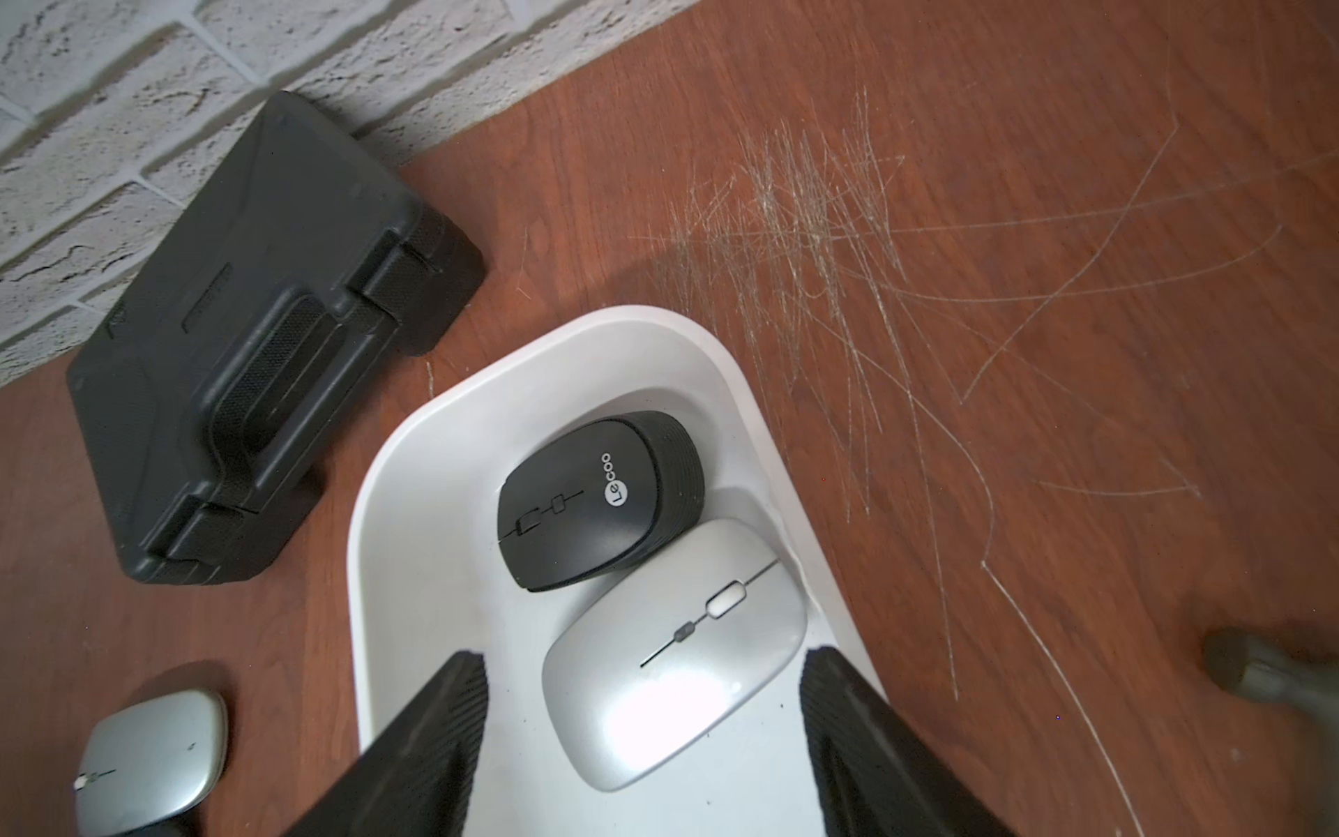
Say which is more distant from the camera: the scroll wheel at column 718, row 605 or the black case at column 309, row 268.
1: the black case 2: the scroll wheel
1
Estimate the distance from the camera to the black mouse at column 607, row 492.
1: 7.4 inches 2: 14.2 inches
1
What does the black mouse at column 607, row 492 measure lengthwise?
1: 3.7 inches 2: 6.5 inches
1
